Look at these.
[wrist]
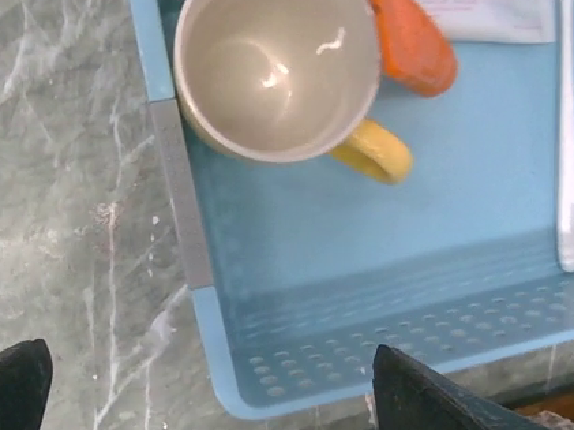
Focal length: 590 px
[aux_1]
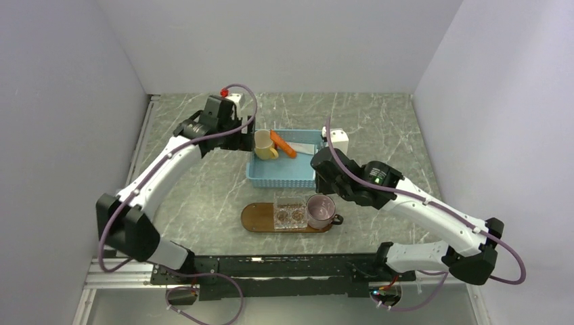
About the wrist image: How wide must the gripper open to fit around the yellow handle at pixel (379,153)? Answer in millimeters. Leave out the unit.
30

